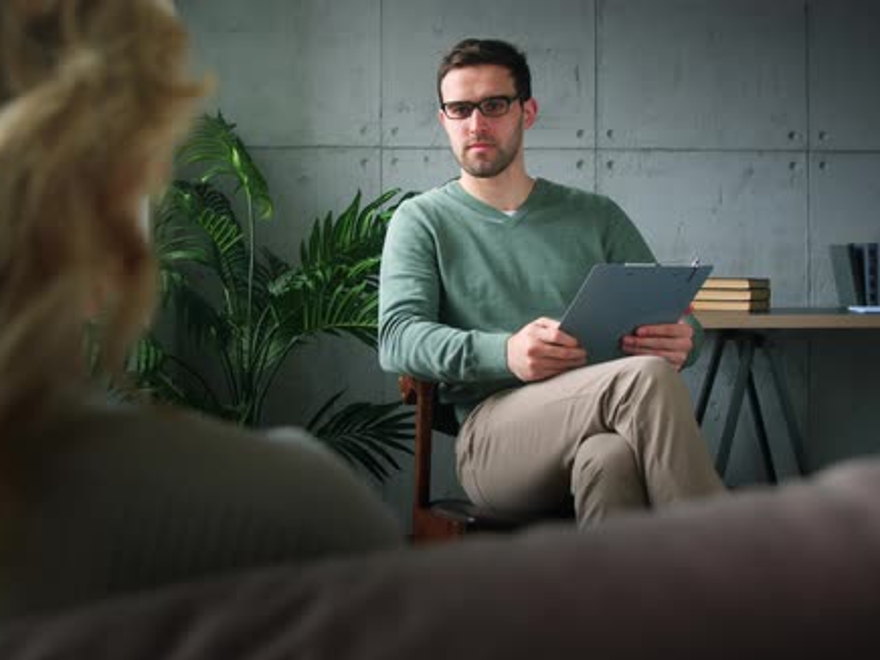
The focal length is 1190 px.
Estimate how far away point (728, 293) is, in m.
4.098
